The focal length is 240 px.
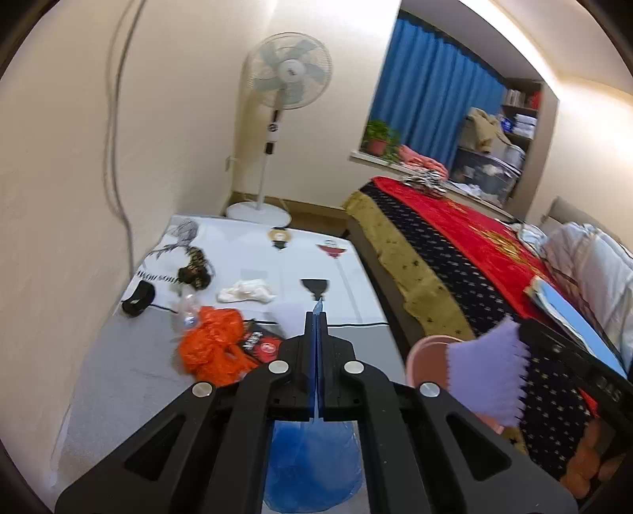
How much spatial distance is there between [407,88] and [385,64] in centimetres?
32.5

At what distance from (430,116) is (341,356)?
8.691 feet

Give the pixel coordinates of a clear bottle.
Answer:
(187, 312)

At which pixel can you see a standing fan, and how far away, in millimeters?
(285, 79), 930 millimeters

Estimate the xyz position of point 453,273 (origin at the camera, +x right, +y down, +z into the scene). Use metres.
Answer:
(0.347, 0.038, 0.552)

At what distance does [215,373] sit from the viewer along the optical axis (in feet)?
0.794

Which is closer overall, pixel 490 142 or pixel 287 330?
pixel 287 330

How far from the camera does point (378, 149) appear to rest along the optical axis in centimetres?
176.1

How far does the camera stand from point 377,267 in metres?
0.946

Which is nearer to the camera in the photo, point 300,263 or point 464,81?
point 300,263

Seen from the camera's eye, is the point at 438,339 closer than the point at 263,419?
No

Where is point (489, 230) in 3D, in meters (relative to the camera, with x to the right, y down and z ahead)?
(0.768, -0.126, 0.889)

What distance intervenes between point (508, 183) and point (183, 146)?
2712 millimetres

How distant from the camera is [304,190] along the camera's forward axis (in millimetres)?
1637

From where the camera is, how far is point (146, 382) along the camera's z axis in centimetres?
21.7

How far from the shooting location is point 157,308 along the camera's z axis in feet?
1.051

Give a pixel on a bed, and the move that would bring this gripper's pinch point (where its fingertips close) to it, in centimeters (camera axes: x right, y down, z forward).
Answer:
(455, 252), offset (36.4, -5.0, 43.8)

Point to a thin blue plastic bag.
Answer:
[312,467]

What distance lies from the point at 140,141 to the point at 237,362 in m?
0.383

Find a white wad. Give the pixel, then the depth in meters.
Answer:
(247, 292), 0.390 meters

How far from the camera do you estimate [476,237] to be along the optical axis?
0.646 meters

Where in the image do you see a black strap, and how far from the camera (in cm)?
(139, 298), 29.6 cm

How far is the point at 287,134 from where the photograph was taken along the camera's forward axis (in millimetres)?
1395
